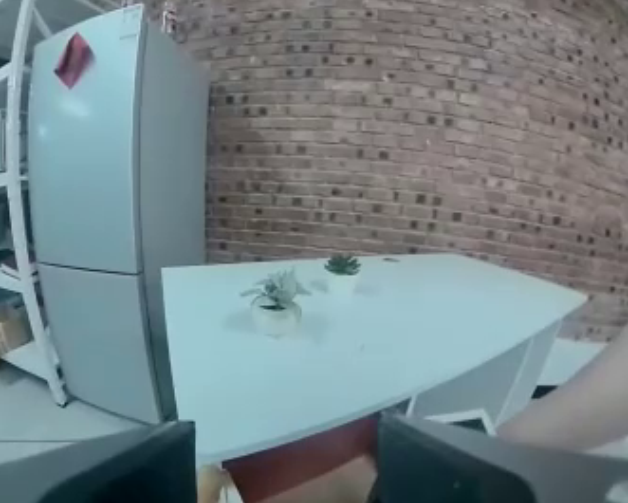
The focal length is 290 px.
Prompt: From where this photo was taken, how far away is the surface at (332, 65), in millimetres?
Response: Looking through the camera, the surface at (332, 65) is about 1126 millimetres away.

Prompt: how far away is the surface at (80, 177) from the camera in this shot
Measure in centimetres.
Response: Along the camera's viewing axis, the surface at (80, 177) is 70.7 centimetres out.

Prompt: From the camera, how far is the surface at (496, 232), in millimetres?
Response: The range from the camera to the surface at (496, 232) is 1206 millimetres.

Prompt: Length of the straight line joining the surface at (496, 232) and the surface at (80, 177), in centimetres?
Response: Taking depth into account, the surface at (496, 232) and the surface at (80, 177) are 161.8 centimetres apart.

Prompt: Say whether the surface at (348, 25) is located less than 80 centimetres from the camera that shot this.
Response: No.

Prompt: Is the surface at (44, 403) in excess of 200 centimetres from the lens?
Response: No.

